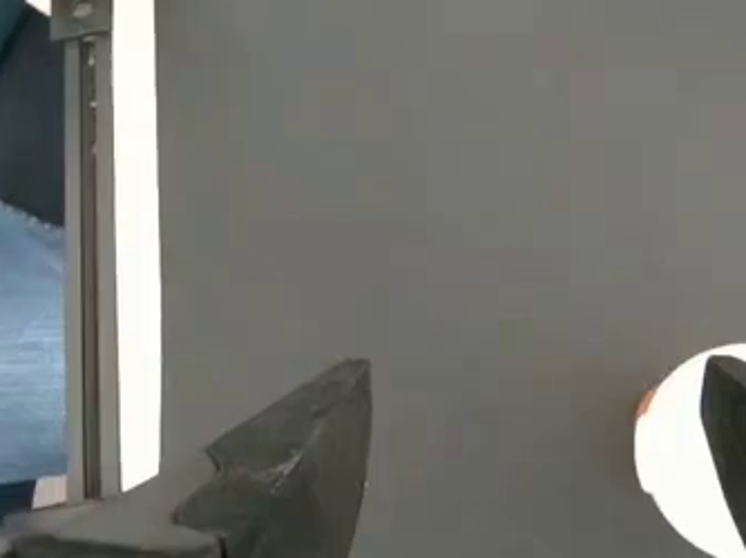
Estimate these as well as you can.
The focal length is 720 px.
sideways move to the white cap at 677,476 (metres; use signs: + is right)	0.034
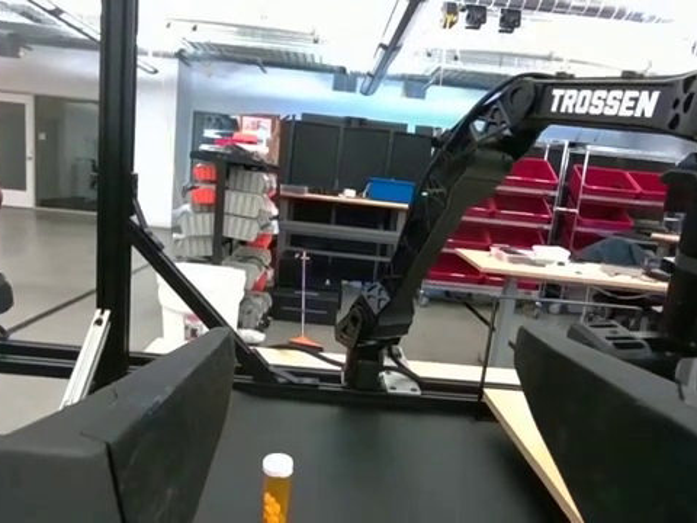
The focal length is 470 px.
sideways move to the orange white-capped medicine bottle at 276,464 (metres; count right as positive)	-0.057
